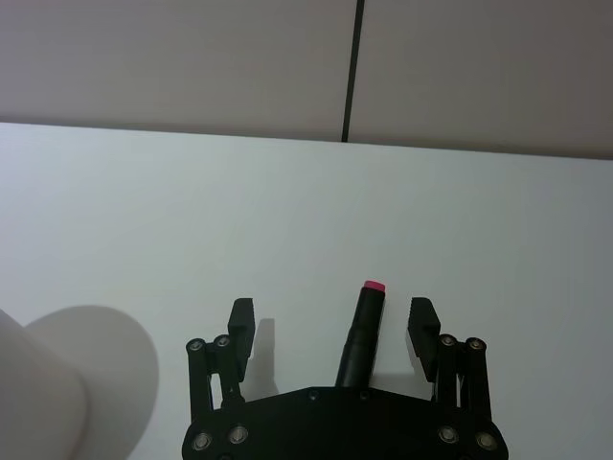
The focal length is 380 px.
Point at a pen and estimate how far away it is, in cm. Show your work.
Location: (362, 326)
Edges: (348, 332), (377, 339)
Size in pixels = sqrt((377 - 348)**2 + (339 - 332)**2) = 30 px
Actual size ~ 1.5 cm
Depth = focal length * actual size / size in pixels = 380 * 1.5 / 30 = 19.0 cm
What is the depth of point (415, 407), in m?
0.107
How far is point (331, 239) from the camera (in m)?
0.241
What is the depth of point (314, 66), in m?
0.246
